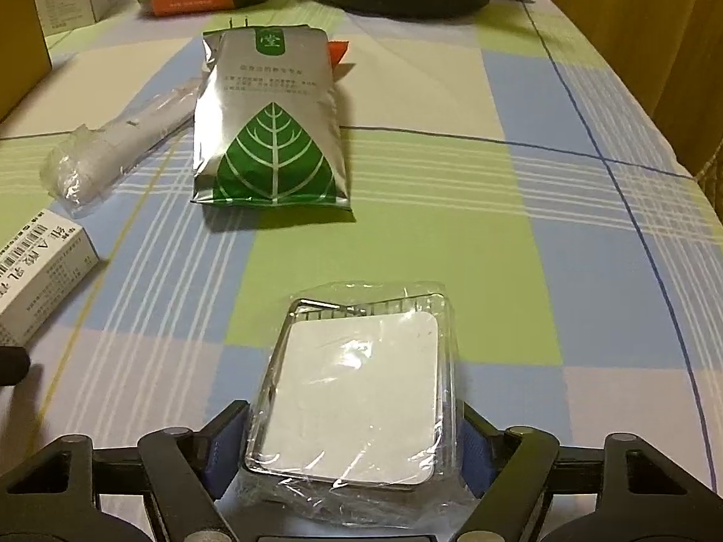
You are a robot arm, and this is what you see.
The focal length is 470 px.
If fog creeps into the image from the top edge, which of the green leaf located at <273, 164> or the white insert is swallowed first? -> the green leaf
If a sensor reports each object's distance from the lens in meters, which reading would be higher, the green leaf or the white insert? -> the green leaf
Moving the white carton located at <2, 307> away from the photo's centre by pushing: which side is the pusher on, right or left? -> right
